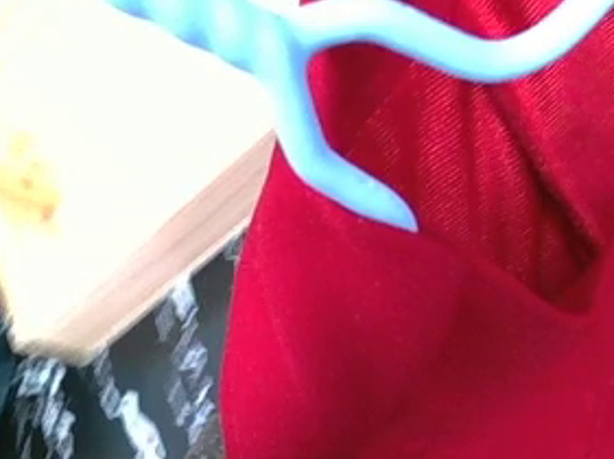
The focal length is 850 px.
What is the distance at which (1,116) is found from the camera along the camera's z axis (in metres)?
0.54

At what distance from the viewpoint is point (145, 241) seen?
42.1cm

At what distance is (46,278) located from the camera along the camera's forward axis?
0.47 m

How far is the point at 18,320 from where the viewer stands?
0.44m

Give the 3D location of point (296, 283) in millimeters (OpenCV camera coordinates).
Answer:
(-1, 7, 103)

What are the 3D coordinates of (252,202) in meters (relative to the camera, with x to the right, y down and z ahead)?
(-0.028, -0.013, 0.439)

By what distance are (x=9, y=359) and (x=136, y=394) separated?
98 mm

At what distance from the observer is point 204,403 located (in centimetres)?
43.8

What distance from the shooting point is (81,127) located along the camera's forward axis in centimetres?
52.9

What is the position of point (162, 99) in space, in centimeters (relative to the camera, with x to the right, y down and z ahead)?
(-8.3, -7.4, 50.3)

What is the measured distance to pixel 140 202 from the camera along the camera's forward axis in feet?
1.61

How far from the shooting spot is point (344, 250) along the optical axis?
0.352 feet

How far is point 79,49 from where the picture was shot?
54.8 centimetres
